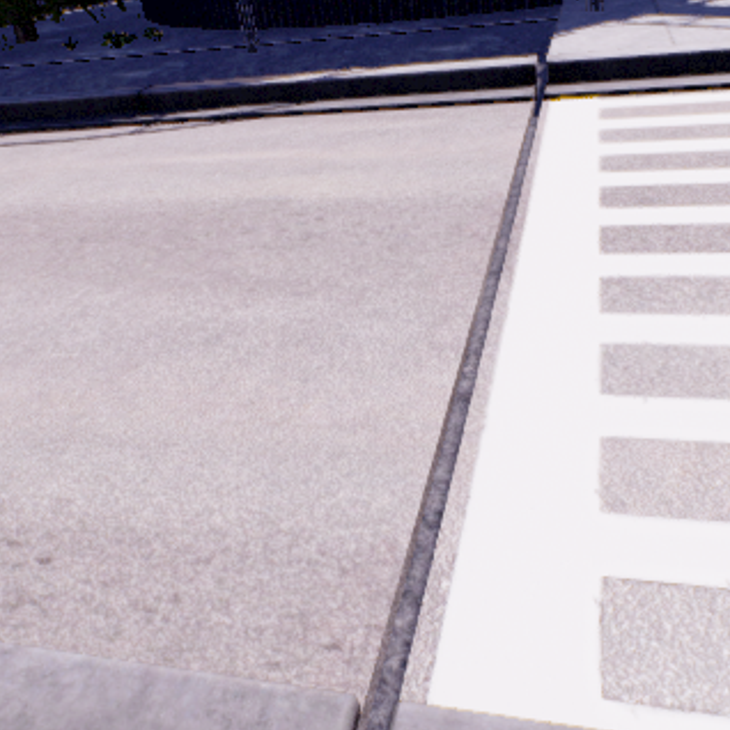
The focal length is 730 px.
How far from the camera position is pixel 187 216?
18.3ft

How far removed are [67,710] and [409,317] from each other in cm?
238

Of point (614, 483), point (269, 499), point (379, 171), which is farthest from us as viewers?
point (379, 171)

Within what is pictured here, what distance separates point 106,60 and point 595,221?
10615mm

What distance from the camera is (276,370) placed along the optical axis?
3.53 metres

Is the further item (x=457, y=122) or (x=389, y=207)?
(x=457, y=122)

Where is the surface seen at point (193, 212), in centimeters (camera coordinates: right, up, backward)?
(-129, 116, -566)

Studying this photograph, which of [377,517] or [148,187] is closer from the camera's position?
[377,517]

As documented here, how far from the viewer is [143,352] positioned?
3.86m

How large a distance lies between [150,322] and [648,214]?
10.1 ft

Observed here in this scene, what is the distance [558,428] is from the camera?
2.87 meters

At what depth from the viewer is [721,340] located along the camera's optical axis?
10.6 ft

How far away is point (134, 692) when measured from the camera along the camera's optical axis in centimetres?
204

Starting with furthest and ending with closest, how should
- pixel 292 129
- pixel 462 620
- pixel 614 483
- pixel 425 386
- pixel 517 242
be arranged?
pixel 292 129 → pixel 517 242 → pixel 425 386 → pixel 614 483 → pixel 462 620

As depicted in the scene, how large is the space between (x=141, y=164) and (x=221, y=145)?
2.57ft

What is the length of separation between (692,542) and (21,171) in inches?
282

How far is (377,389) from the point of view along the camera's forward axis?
3278 millimetres

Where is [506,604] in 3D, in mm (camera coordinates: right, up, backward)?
(429, -724, -2194)

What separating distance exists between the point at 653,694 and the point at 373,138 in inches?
227

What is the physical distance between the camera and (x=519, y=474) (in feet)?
8.78

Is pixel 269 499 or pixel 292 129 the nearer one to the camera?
pixel 269 499

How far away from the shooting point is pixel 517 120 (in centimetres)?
672

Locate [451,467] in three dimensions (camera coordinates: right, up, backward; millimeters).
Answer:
(366, -429, -3068)
